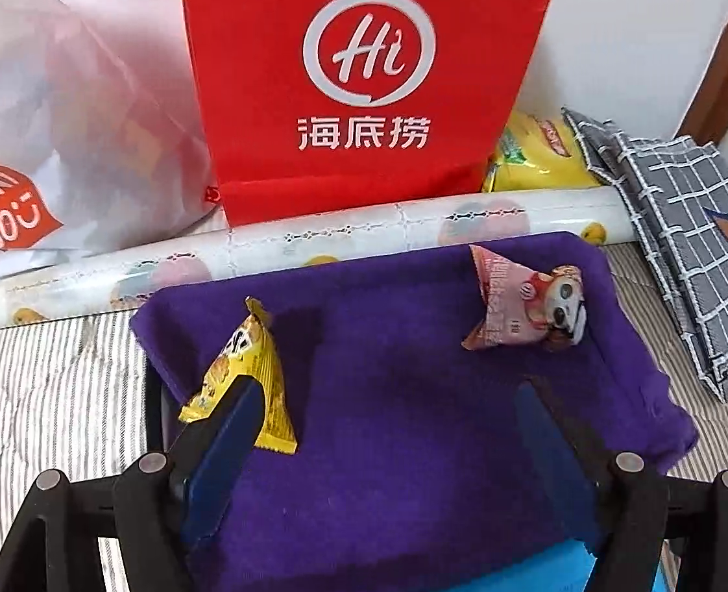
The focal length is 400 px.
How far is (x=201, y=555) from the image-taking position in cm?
17.6

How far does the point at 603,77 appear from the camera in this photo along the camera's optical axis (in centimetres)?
37.0

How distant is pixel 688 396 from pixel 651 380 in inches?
3.58

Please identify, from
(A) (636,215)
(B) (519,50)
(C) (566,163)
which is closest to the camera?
(B) (519,50)

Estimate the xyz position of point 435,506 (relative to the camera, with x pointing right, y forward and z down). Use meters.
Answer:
(0.040, 0.211, 0.125)

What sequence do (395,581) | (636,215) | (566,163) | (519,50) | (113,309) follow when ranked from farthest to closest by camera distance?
(566,163), (636,215), (113,309), (519,50), (395,581)

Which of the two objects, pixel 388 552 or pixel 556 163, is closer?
pixel 388 552

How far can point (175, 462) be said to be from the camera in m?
0.07

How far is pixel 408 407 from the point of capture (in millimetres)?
245

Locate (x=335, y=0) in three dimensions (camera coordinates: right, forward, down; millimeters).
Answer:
(-19, 181, -167)

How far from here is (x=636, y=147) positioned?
0.36m

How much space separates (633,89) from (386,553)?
1.899 feet

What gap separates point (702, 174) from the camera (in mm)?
354

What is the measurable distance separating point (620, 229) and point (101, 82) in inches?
17.82

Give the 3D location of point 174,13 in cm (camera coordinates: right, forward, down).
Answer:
(-16.2, 23.9, -22.8)

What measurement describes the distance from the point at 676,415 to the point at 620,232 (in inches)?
7.61

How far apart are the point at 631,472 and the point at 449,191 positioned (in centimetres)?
29.0

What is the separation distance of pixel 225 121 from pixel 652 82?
53.6 cm

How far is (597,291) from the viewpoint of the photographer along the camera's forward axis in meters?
0.28

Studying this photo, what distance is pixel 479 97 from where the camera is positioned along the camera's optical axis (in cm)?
25.0

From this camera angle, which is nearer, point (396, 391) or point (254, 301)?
point (254, 301)

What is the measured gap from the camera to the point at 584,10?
0.963ft

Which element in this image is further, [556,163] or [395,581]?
[556,163]
